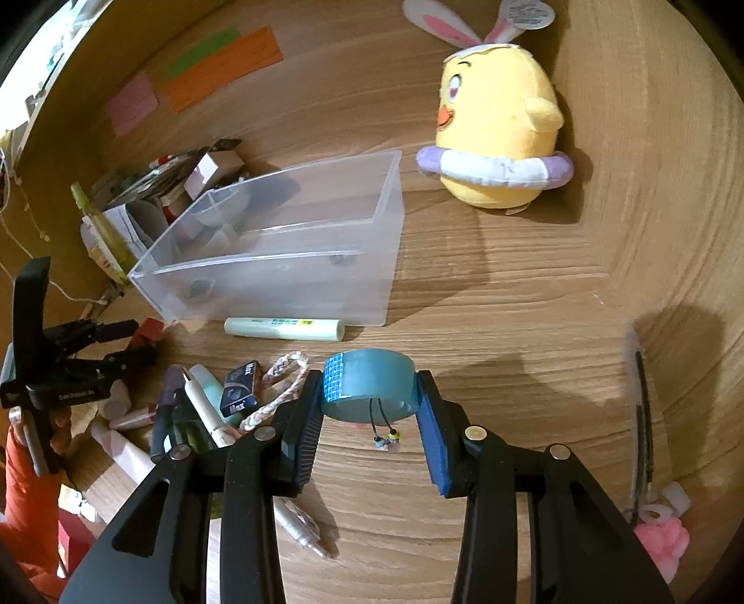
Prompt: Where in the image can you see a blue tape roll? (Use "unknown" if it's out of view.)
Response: (372,386)

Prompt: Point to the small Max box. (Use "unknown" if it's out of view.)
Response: (242,388)

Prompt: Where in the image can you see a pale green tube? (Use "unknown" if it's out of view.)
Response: (284,328)

